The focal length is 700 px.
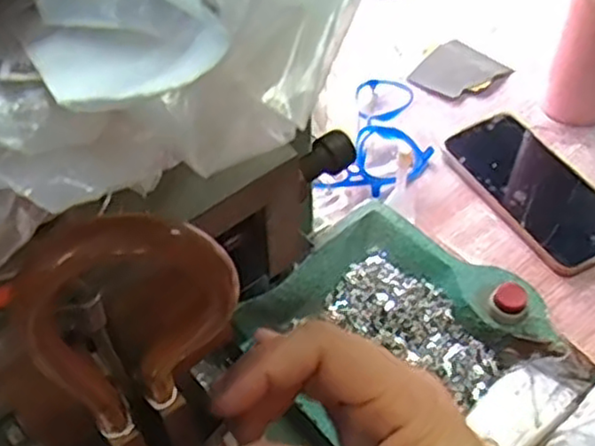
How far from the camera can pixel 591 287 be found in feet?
1.734

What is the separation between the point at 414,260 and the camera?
18.53 inches

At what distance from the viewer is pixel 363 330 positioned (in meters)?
0.445

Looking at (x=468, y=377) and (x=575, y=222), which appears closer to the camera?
(x=468, y=377)

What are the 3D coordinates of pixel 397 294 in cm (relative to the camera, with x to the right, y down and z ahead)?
(6.6, 4.8, 45.7)

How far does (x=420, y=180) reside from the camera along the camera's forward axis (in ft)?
2.004

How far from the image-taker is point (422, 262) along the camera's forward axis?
0.467 m

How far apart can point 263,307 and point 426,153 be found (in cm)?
24.7

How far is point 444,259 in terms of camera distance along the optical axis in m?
0.462

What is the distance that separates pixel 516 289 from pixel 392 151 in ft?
0.708

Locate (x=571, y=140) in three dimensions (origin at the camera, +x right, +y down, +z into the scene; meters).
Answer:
(0.242, -0.072, 0.630)

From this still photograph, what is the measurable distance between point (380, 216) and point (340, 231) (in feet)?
0.102

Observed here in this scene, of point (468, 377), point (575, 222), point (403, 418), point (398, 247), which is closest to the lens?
point (403, 418)

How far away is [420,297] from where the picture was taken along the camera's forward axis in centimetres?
45.4

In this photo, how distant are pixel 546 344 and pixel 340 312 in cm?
12.6

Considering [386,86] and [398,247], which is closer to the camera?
[398,247]

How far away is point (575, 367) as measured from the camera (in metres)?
0.410

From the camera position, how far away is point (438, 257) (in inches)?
18.29

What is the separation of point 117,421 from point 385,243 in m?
0.326

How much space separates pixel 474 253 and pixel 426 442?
1.126 ft

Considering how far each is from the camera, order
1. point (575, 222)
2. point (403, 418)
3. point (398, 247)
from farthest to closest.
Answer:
point (575, 222), point (398, 247), point (403, 418)

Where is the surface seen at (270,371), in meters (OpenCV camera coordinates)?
(-0.009, 0.050, 0.232)
